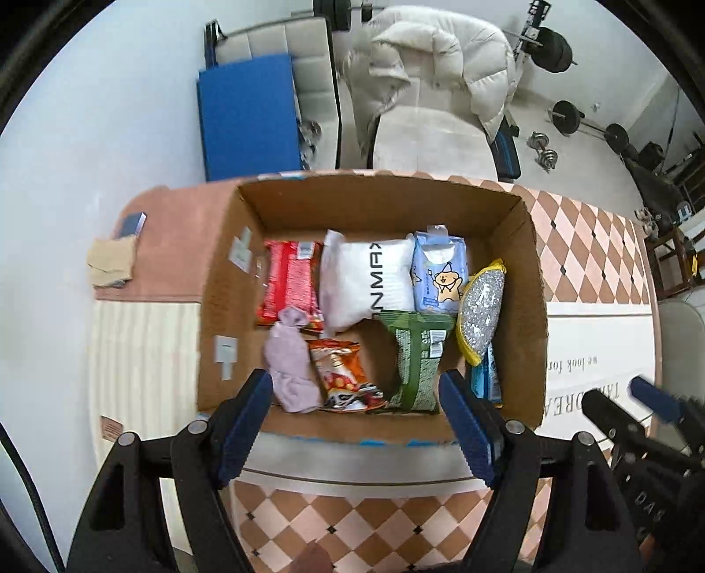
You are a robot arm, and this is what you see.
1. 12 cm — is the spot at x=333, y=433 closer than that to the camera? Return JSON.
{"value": false}
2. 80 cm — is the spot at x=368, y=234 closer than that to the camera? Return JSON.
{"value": true}
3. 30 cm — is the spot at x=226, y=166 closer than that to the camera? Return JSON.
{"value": false}
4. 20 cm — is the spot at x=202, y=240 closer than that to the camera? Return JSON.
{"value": false}
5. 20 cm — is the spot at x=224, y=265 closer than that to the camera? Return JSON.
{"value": false}
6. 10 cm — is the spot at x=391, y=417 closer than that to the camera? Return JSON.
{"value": false}
